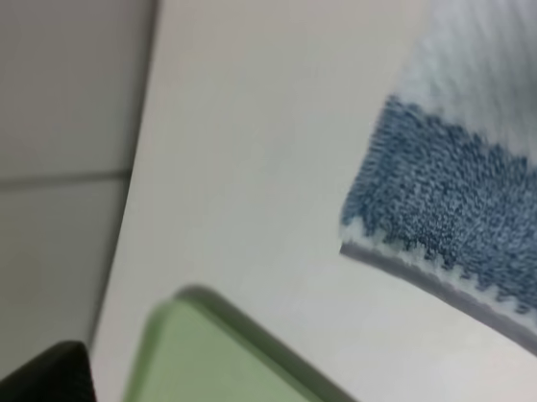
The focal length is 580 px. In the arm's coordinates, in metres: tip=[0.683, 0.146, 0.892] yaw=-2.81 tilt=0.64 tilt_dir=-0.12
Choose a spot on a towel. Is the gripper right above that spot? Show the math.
Towel: at (481, 197)
Spot straight below the gripper: (487, 280)
Offset right in the picture ≈ -0.003 m
Offset up in the picture ≈ 0.031 m
Picture right, in the arm's axes = (cos(yaw), sin(yaw)) = (cos(-2.81), sin(-2.81)) = (-0.946, -0.326)
Picture up, in the arm's axes = (-sin(yaw), cos(yaw)) = (0.326, -0.946)
Move = offset right × picture right + offset up × picture up = -0.003 × (-0.946, -0.326) + 0.031 × (0.326, -0.946) = (0.013, -0.028) m
New position = tip + move = (0.683, 0.146) + (0.013, -0.028) = (0.696, 0.118) m
Length of the move = √(0.013² + (-0.028)²) = 0.031 m
Lined up (within 0.02 m)? 0.031 ≥ 0.02, so no
